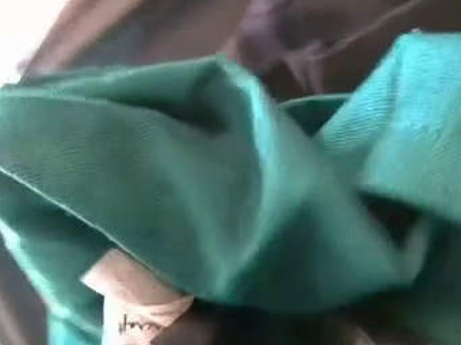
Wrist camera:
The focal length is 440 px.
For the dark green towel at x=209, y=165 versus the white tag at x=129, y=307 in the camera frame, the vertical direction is up.
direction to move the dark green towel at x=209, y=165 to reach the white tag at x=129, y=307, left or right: left
